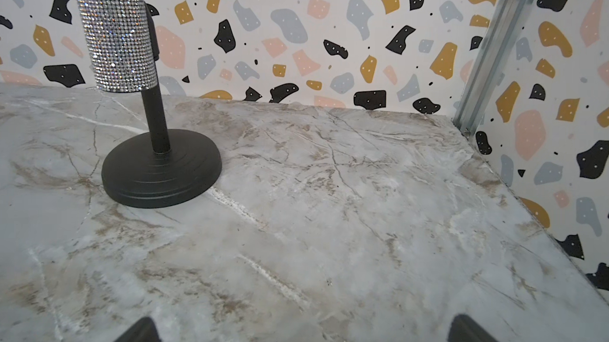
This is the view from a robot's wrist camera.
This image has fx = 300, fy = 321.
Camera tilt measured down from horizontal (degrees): 37
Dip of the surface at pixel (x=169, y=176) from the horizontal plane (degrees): 9
